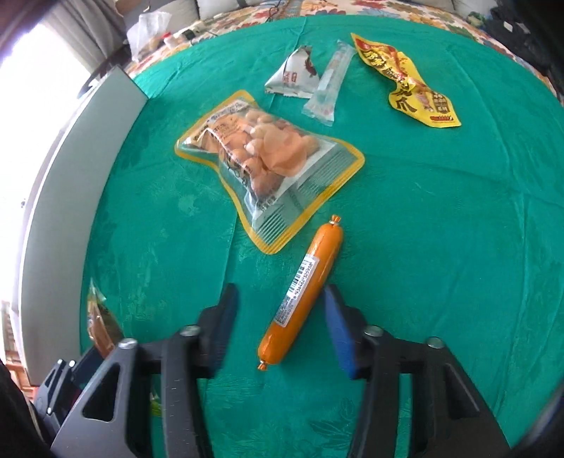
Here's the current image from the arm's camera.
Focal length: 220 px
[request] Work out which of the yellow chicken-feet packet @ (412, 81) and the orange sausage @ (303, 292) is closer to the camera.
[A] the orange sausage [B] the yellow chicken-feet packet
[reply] A
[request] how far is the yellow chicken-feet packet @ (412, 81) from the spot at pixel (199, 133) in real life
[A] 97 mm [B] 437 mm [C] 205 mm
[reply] C
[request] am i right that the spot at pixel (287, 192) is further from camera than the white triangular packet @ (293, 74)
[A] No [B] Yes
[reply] A
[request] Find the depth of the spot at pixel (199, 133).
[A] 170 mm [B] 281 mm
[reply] A
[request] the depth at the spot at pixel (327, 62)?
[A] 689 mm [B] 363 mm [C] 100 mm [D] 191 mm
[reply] D
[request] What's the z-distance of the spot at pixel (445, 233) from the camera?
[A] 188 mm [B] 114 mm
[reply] B
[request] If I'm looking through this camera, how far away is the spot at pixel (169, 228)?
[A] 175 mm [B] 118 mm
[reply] A
